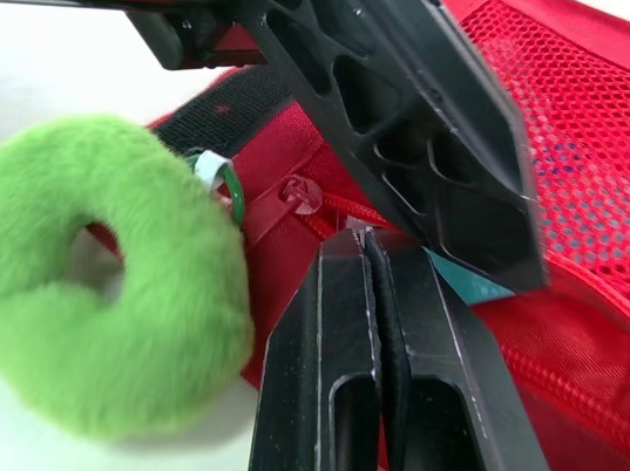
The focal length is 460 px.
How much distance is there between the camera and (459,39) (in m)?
0.07

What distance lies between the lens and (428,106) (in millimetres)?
73

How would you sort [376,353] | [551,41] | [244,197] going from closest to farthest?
[376,353] < [244,197] < [551,41]

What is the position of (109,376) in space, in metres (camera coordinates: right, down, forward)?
(-0.042, 0.029, 0.093)

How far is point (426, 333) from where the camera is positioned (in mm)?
62

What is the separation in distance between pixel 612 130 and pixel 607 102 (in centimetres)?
1.4

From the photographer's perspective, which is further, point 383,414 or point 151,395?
point 151,395

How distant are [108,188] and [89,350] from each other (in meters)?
0.04

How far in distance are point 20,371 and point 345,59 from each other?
0.298 ft

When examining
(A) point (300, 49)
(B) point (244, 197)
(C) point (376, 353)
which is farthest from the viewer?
(B) point (244, 197)

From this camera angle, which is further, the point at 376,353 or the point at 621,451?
the point at 621,451

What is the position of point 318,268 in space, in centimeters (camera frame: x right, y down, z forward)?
(0.1, 0.5, 7.4)

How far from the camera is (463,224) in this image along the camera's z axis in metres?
0.08

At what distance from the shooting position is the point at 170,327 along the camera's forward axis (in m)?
0.09

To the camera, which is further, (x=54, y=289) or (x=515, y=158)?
(x=54, y=289)

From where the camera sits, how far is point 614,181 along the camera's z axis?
0.432ft

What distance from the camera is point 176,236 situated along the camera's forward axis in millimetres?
101

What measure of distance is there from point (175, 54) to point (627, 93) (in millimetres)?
146

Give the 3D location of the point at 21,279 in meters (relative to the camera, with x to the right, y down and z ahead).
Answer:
(-0.065, 0.010, 0.101)

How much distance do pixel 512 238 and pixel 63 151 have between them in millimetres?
99

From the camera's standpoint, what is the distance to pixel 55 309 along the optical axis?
0.10 metres

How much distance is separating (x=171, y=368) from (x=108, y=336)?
15 millimetres

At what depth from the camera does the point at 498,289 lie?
0.10 m
